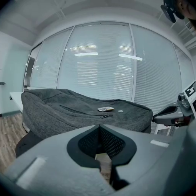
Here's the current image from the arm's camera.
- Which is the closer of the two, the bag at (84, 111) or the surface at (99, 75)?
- the bag at (84, 111)
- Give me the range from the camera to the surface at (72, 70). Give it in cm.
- 75.5 centimetres
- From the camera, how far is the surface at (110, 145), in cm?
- 7.2 centimetres
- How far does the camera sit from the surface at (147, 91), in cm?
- 61.0 centimetres
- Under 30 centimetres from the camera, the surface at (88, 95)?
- nope
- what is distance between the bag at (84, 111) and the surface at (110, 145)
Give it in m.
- 0.128 metres
